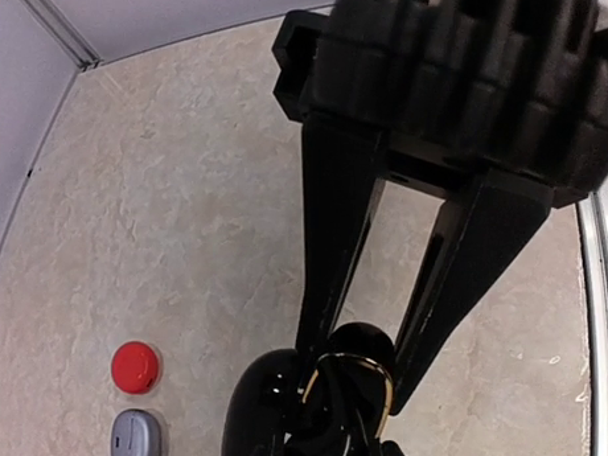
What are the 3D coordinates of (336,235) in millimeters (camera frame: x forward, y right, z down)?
(120, 8, 2)

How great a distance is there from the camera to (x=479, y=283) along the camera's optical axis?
110 millimetres

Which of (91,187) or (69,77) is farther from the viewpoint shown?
(69,77)

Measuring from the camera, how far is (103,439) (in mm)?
387

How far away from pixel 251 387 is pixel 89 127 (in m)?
0.624

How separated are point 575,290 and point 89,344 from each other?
0.455m

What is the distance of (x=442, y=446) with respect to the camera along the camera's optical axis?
29.4 cm

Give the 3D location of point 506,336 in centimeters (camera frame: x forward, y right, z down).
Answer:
(31.3, 14.8, 7.9)

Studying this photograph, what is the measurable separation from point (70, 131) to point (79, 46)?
8.67 inches

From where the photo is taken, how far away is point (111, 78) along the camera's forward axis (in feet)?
2.184

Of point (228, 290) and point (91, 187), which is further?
point (91, 187)

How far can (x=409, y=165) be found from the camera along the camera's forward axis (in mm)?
135

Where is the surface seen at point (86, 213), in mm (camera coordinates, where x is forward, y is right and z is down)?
(537, -269, -18)

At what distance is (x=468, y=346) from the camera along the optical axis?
0.320 metres

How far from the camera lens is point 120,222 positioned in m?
0.505

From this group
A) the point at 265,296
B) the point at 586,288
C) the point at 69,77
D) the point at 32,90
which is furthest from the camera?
the point at 69,77

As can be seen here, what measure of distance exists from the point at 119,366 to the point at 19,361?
0.187 m

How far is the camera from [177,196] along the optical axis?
490mm

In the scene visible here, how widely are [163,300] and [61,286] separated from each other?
161mm

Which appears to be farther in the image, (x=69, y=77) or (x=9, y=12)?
(x=69, y=77)

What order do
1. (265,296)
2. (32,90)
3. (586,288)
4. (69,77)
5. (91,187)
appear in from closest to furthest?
1. (586,288)
2. (265,296)
3. (91,187)
4. (32,90)
5. (69,77)

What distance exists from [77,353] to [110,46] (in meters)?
0.572

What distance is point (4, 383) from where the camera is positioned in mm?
466
